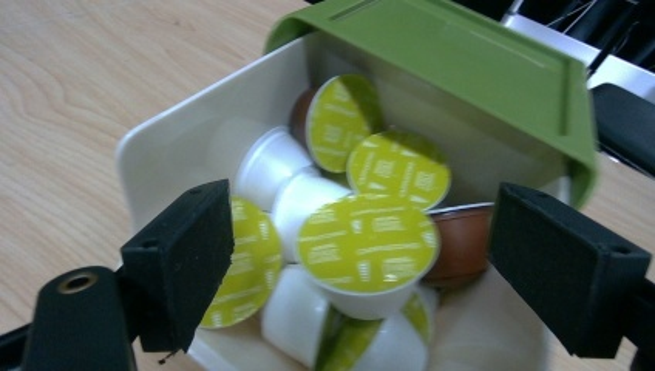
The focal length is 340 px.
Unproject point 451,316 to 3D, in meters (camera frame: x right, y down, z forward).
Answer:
(0.056, 0.059, 0.150)

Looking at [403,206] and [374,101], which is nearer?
[403,206]

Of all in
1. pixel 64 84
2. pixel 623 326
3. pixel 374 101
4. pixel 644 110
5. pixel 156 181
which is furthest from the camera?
pixel 644 110

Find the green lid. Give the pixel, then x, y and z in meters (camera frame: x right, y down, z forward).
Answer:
[454, 70], at (0.061, -0.055, 0.161)

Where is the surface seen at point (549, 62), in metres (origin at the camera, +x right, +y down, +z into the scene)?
(0.134, -0.074, 0.200)

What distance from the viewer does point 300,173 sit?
0.554 feet

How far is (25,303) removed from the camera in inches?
6.53

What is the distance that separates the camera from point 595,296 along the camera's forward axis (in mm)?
62

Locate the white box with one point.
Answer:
(161, 147)

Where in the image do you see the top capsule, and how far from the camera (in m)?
(368, 241), 0.125 m

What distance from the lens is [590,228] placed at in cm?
6.7

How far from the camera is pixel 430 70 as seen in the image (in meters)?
0.149

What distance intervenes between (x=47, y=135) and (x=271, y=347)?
218 mm

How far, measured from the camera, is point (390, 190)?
0.565 feet

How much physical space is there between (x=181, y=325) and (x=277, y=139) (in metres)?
0.129

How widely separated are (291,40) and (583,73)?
0.542 feet

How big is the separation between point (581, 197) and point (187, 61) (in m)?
0.339

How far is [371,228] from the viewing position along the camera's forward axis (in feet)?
0.427

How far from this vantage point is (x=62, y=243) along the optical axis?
18.9cm

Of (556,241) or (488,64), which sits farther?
(488,64)
